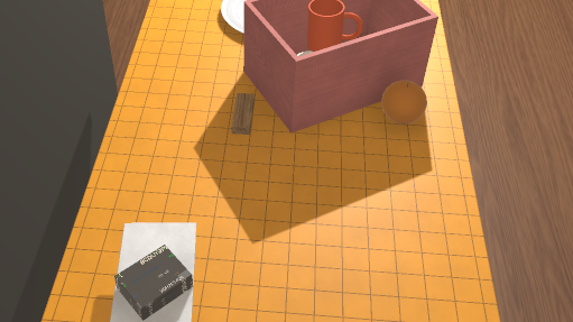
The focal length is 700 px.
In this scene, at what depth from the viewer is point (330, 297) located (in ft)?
3.476

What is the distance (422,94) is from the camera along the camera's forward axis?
4.209ft

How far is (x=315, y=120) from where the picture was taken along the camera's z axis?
1.306 metres

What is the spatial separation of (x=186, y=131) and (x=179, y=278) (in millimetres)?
392

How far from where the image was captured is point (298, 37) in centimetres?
141.1

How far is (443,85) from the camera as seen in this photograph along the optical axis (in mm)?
1407

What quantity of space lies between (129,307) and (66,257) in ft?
0.609

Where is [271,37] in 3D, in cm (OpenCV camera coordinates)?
(-2.6, -21.9, 122.8)

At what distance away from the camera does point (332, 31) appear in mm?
1277

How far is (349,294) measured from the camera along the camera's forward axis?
41.93 inches

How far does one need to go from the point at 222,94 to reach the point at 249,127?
0.408 feet

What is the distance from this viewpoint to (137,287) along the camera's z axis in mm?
946

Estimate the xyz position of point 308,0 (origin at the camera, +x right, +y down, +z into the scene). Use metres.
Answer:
(0.044, -0.314, 1.356)

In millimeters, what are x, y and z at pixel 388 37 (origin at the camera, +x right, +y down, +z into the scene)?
(183, -221, 1248)

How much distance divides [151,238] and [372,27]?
0.701 meters

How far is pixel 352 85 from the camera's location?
129.0 cm
